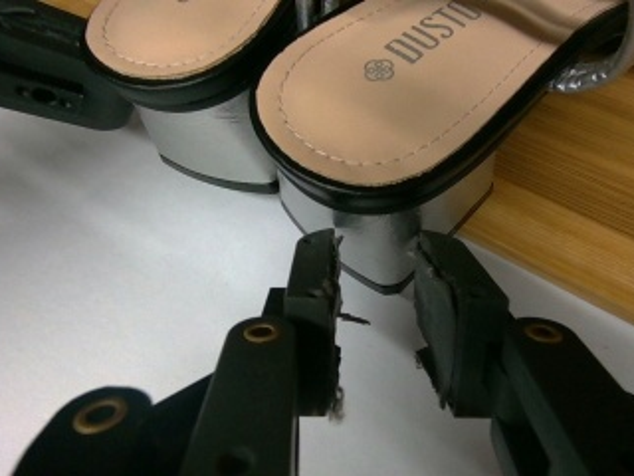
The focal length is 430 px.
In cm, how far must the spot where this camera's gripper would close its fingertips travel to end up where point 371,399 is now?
4.6

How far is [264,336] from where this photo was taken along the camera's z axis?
0.07m

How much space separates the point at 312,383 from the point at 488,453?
7.3cm

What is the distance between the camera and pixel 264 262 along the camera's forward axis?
153mm

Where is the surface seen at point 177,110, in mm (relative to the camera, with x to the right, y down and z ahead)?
(-35, -32, 110)

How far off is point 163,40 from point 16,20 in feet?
0.19

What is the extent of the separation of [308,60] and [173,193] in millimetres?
84

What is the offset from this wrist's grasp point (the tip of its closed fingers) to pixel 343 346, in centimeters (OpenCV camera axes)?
(-0.6, 2.8, 2.5)

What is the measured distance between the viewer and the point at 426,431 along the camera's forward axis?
0.12 meters

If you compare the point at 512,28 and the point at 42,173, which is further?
the point at 42,173

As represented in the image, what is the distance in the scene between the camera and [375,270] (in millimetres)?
130

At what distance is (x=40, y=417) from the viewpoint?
0.492 feet

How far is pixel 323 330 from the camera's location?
0.07 metres

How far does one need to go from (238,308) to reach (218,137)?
0.192 feet

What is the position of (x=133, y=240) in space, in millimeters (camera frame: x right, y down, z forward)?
(-69, 1, 167)

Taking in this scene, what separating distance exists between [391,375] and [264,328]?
0.07 m

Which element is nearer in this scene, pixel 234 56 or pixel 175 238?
pixel 234 56

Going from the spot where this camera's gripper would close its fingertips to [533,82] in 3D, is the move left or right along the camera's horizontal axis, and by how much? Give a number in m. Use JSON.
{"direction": "right", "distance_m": 0.037}

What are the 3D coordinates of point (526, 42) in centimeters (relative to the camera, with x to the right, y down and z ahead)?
(5.2, -4.9, 10.4)

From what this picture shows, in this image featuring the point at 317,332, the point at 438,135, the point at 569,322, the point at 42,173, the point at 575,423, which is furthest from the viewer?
the point at 42,173

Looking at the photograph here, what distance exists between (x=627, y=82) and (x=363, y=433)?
0.486 feet

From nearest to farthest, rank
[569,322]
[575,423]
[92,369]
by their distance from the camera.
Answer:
[575,423] < [569,322] < [92,369]

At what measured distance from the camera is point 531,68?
3.96 inches

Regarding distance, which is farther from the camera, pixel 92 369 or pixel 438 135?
pixel 92 369

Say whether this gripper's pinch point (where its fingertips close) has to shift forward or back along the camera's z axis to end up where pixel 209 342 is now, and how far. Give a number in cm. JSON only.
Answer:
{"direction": "forward", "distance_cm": 3.5}

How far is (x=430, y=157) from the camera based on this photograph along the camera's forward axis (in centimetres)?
9.5

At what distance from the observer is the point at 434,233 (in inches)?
3.83
